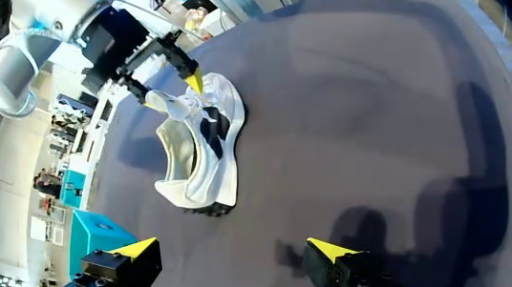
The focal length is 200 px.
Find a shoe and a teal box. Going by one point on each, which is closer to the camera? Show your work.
Shoe: pixel (200, 137), depth ≈ 29.8 cm
Teal box: pixel (74, 179), depth ≈ 122.0 cm
Comparison: 29.8 < 122.0
Answer: shoe
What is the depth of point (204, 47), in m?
0.576
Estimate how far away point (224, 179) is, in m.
0.328
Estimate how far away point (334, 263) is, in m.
0.068
